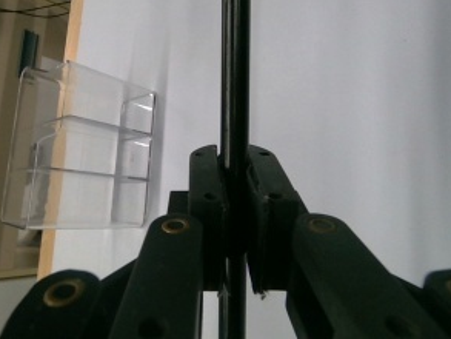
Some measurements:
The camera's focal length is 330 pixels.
(1) how far away is the organizer @ [80, 150] from the camera in this shot
Solution: 25.4 cm
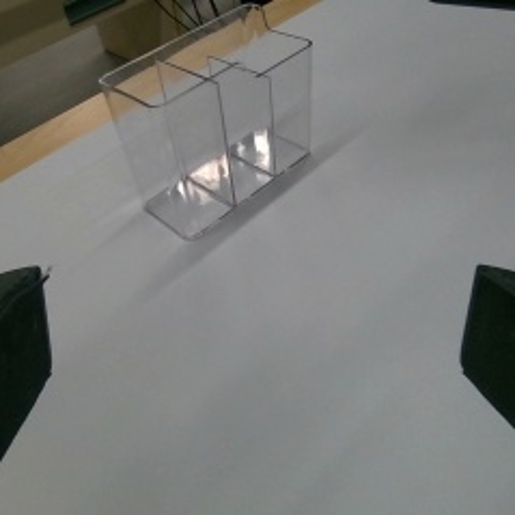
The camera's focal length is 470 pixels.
(2) how far away is the organizer @ [207, 100] from the camera in this shot
Solution: 26.2 cm
